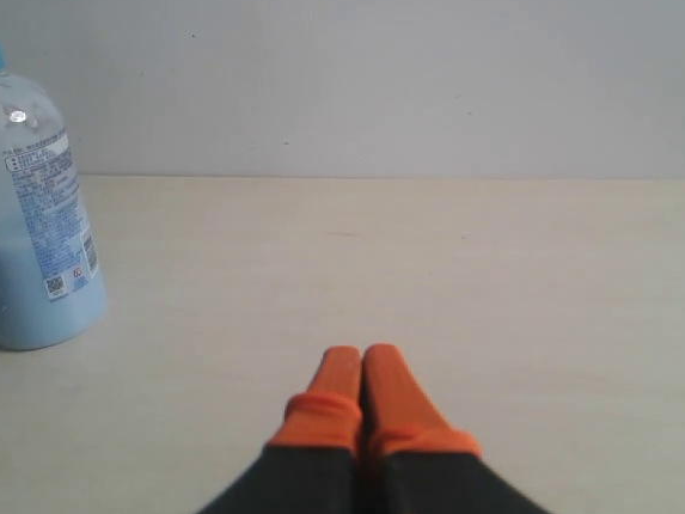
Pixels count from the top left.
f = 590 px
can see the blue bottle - True.
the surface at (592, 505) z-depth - 32 cm.
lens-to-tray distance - No tray in view.
